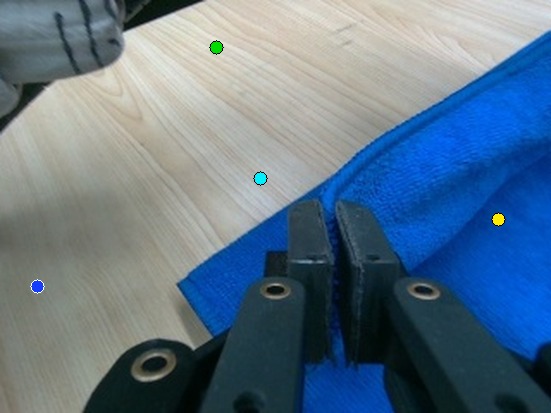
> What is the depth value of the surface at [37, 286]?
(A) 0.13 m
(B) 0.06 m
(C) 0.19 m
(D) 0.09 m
(C) 0.19 m
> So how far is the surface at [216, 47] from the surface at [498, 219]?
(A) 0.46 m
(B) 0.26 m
(B) 0.26 m
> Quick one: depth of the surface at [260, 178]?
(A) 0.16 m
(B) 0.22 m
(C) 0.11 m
(B) 0.22 m
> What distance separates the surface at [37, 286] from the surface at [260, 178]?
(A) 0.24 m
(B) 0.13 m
(B) 0.13 m
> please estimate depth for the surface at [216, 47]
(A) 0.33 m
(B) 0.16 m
(A) 0.33 m
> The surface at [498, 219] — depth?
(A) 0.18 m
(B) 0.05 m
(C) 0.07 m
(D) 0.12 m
(A) 0.18 m
